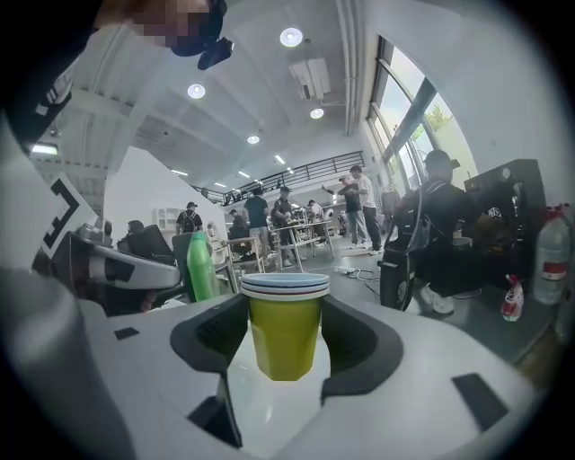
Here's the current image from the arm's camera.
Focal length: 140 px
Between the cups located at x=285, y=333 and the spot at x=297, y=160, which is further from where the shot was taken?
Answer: the spot at x=297, y=160
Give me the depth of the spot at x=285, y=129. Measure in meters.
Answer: 5.42 metres
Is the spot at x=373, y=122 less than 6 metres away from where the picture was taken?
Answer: yes
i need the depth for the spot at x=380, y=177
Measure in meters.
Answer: 3.91 metres
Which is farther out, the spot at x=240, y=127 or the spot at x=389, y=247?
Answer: the spot at x=240, y=127
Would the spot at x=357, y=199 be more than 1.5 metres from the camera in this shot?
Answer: yes
